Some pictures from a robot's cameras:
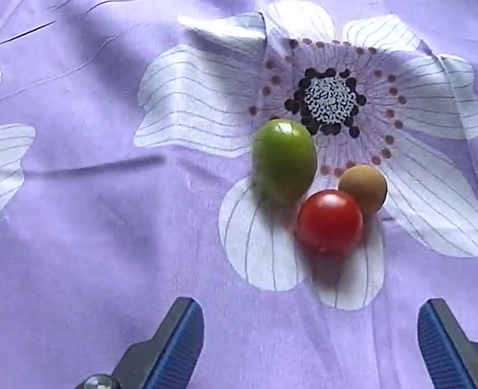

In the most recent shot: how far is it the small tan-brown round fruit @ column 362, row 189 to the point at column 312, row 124 56 mm.
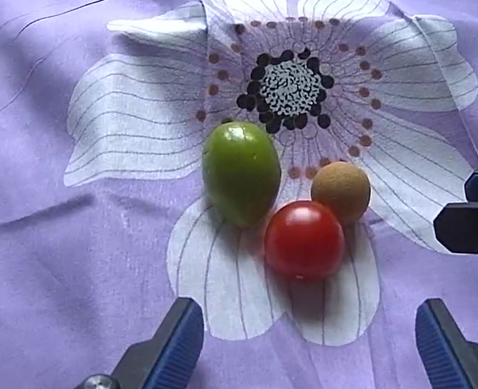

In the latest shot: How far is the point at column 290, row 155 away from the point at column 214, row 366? 106 mm.
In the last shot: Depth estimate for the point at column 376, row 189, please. 184 mm.
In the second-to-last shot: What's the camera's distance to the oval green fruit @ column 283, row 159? 194 mm.
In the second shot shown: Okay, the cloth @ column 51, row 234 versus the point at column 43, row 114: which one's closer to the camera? The cloth @ column 51, row 234.
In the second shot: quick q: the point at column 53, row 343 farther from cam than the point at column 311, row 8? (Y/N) N.
